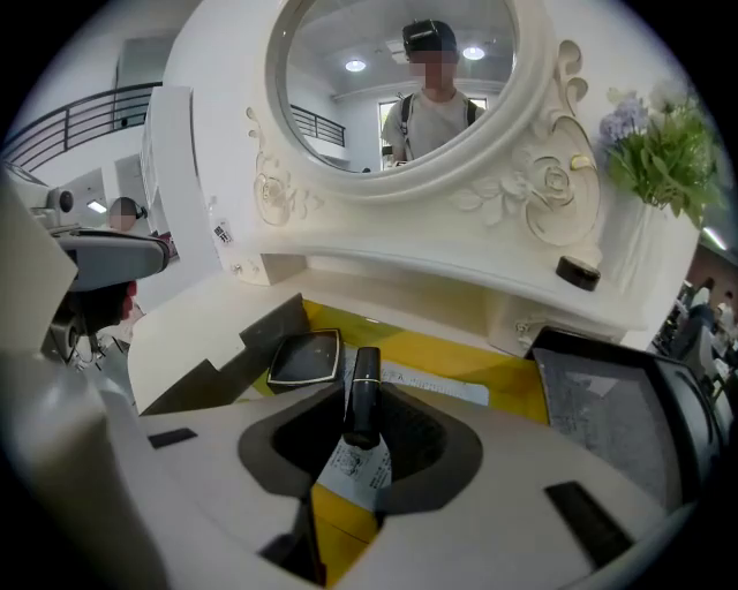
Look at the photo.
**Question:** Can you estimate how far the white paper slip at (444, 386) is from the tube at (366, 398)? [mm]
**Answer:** 73

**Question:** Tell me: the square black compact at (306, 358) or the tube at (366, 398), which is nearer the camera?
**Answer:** tube

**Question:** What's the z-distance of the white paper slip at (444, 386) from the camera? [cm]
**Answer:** 13.0

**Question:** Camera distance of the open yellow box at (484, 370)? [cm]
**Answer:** 11.6

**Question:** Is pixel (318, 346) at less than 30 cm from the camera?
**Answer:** Yes.

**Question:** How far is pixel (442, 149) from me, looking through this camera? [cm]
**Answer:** 17.2

